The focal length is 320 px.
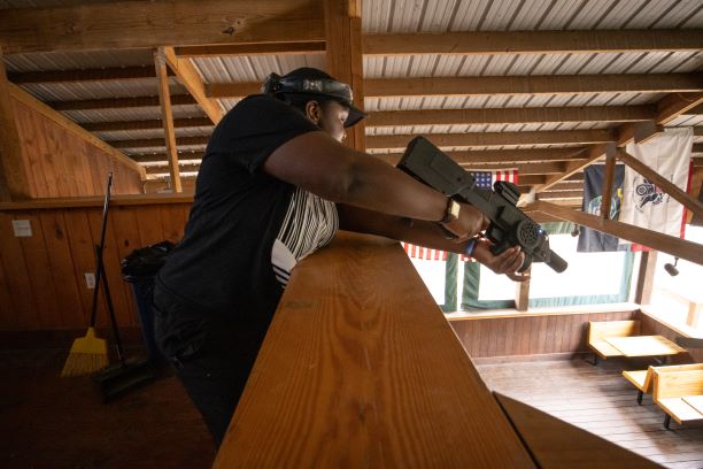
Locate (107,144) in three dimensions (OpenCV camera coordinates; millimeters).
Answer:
(-5291, -1955, 6863)

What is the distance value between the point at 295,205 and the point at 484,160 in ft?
25.3

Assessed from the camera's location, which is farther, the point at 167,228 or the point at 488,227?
the point at 167,228

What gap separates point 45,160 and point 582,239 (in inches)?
428

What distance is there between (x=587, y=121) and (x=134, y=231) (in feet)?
24.3

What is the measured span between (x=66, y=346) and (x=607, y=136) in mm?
9509

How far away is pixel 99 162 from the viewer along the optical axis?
6590mm

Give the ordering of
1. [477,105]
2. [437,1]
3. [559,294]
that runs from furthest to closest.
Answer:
1. [559,294]
2. [477,105]
3. [437,1]

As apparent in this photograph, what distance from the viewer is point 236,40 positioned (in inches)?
112

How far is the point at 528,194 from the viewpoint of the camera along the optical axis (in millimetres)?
9430

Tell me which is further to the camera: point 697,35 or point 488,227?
point 697,35

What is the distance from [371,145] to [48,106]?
18.7 feet

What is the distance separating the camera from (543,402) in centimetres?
710

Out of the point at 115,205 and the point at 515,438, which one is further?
the point at 115,205

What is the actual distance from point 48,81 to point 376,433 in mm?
6514

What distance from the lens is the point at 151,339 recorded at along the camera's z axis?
2459 mm

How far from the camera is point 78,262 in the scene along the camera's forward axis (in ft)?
9.05

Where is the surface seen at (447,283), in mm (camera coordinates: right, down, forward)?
(2594, 1320, 8562)

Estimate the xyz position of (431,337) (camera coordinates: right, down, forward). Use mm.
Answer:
(131, 168, 518)

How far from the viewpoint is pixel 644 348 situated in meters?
7.23

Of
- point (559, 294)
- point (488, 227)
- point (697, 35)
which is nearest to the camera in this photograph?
point (488, 227)

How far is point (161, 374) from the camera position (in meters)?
2.42

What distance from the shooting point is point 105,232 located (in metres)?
2.62
